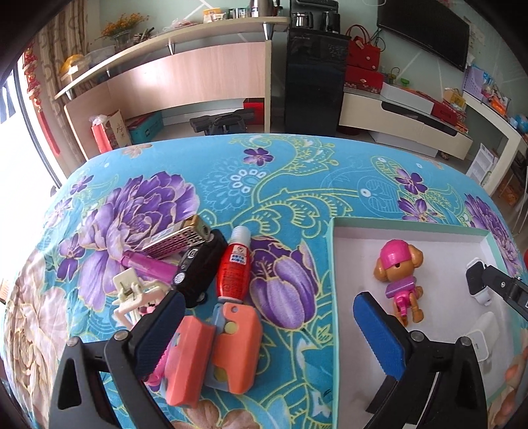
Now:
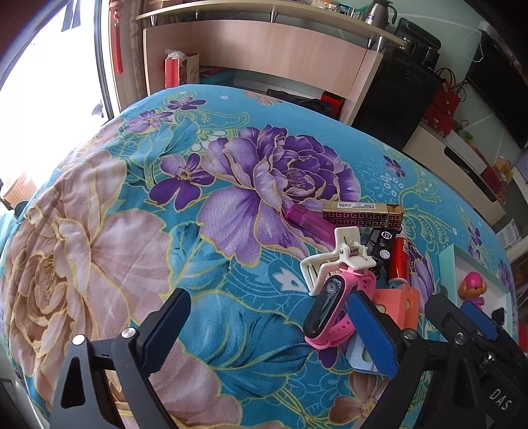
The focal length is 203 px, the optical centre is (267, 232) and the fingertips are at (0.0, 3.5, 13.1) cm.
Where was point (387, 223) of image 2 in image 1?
[190, 240]
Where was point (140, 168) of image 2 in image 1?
[50, 257]
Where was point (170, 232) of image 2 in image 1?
[67, 298]
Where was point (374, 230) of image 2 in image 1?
[186, 251]
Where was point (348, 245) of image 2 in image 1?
[124, 289]
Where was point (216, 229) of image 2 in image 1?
[85, 289]
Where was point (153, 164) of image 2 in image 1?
[56, 251]
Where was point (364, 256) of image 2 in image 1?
[136, 295]
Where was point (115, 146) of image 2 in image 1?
[40, 242]
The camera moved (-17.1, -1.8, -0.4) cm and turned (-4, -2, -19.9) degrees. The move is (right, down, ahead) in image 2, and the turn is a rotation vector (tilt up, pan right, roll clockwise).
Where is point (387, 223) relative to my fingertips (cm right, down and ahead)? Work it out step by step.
Match in image 1: (190, 240)
Lens distortion: too large to triangulate
Depth by eye: about 17.1 cm
Right of the camera: about 11.5 cm
Down from the camera: about -0.9 cm
Offset = (right, down, depth) - fingertips = (11.5, -0.9, 17.1) - (0.0, 3.5, 13.1) = (11.5, -4.4, 4.0) cm
Is that point where the fingertips would close? no
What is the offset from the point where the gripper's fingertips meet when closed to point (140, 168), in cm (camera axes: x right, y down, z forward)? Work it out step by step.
Match in image 1: (50, 257)
Lens distortion: too large to triangulate
Depth by eye: about 17.8 cm
Right of the camera: about -13.7 cm
Down from the camera: about -6.9 cm
Offset = (right, down, depth) - fingertips = (-13.7, -6.9, 17.8) - (0.0, 3.5, 13.1) = (-13.7, -10.4, 4.7) cm
Is that point where the fingertips would close? no
